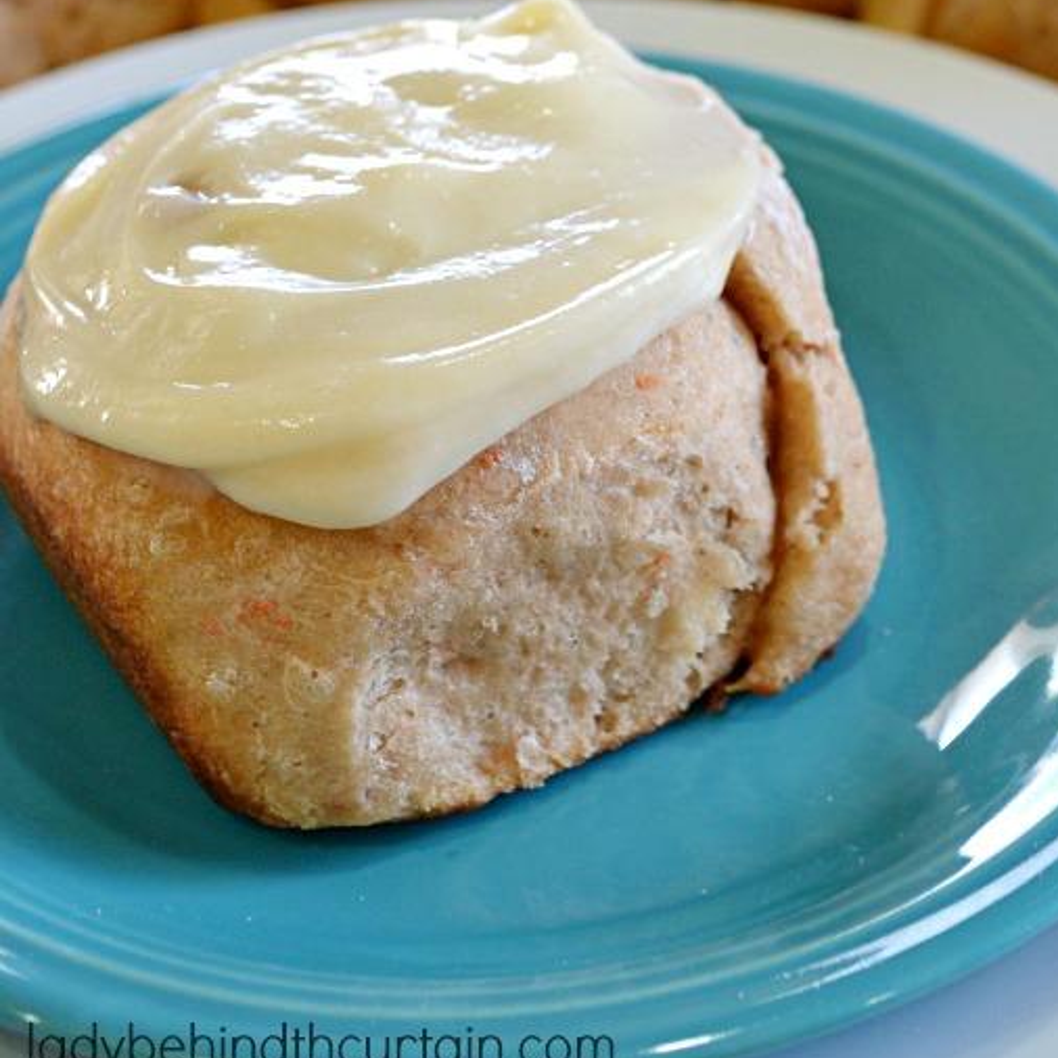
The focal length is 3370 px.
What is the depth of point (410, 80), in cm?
30.2
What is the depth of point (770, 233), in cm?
30.0
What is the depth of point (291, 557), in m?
0.279
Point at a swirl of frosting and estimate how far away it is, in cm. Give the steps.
Pixel: (381, 251)
Edges: (24, 371), (751, 132)
Size in the image = √((751 - 24)² + (371 - 132)²) = 765 px
True size ≈ 6.5 cm
Depth = focal length × true size / size in the image = 3370 × 6.5 / 765 = 28.6 cm
